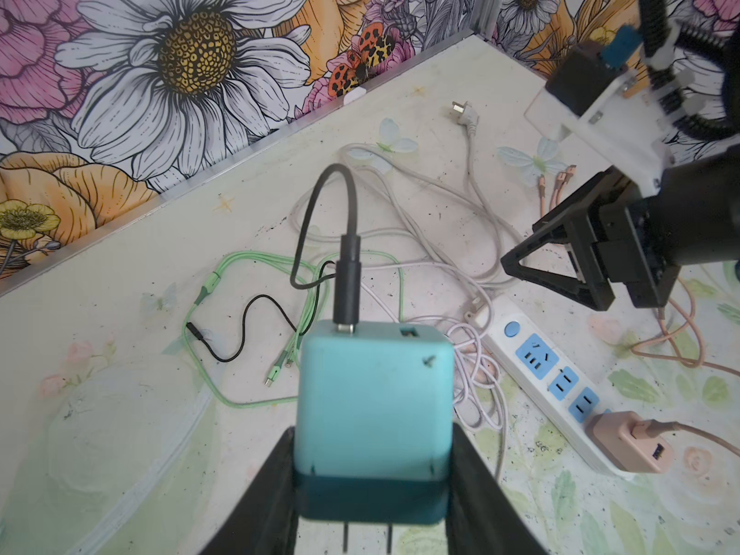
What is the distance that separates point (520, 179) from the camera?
46.4cm

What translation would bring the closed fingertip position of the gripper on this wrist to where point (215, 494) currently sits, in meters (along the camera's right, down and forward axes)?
(-0.147, 0.145, 0.209)

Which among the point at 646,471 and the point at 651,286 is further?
the point at 646,471

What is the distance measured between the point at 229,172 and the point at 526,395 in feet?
1.590

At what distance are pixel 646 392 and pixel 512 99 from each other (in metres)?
0.459

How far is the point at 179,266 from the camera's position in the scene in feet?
1.326

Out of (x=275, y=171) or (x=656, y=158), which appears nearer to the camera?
(x=656, y=158)

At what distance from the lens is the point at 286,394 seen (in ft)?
1.118

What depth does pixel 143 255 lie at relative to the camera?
0.410 m

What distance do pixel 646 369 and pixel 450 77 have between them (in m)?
0.516

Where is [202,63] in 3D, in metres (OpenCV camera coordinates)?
(-0.213, -0.255, 0.390)

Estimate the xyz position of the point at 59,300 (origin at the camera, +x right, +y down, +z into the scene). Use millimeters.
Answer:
(-380, 26, 385)

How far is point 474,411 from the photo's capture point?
13.16 inches

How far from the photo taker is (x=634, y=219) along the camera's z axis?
0.172m

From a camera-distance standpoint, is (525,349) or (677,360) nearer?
(525,349)

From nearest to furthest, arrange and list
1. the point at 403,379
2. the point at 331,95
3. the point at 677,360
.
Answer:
the point at 403,379, the point at 677,360, the point at 331,95

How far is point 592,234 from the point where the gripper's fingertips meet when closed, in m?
0.180

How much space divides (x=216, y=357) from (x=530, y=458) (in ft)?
1.139

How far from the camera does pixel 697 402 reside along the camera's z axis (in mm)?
338

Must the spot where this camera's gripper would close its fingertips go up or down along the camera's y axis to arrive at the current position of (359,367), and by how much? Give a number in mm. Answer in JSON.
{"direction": "up", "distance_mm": 26}

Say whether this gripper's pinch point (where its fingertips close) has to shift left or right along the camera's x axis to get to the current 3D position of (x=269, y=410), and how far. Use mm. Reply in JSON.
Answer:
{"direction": "left", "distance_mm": 106}

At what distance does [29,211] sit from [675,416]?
776mm

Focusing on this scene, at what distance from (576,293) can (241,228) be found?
391 mm

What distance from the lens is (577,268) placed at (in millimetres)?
204

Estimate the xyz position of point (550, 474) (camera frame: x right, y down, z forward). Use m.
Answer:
(0.178, 0.181, 0.312)

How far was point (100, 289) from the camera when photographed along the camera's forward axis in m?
0.391

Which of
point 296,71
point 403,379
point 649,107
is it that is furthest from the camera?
point 296,71
